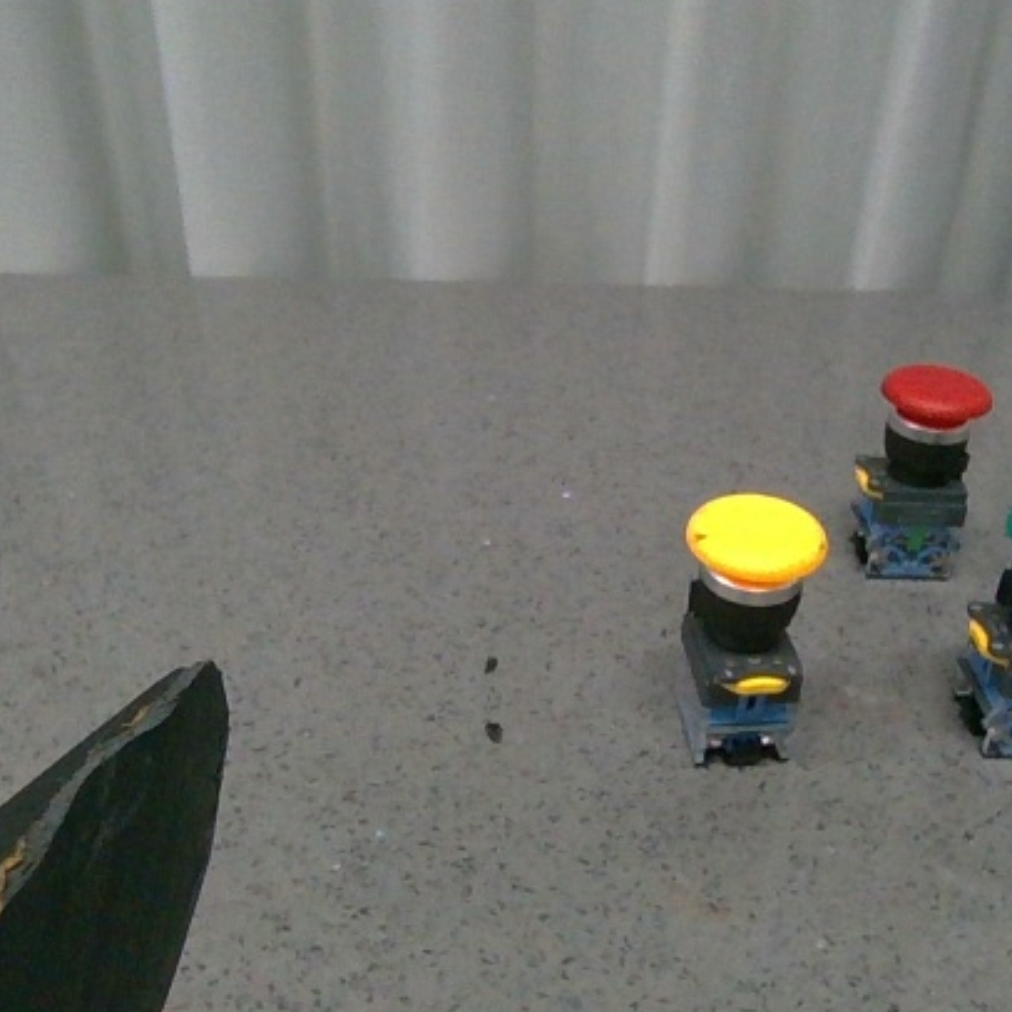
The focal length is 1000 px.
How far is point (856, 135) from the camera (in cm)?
64.5
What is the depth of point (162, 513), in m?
0.421
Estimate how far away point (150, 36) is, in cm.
61.8
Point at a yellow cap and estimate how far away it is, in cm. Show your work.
Position in the image: (747, 538)
Opposite edges: (687, 539), (826, 539)
Apparent size = 826 - 687 = 139 px
Actual size ≈ 3.8 cm
Depth = focal length × actual size / apparent size = 1000 × 3.8 / 139 = 27.3 cm
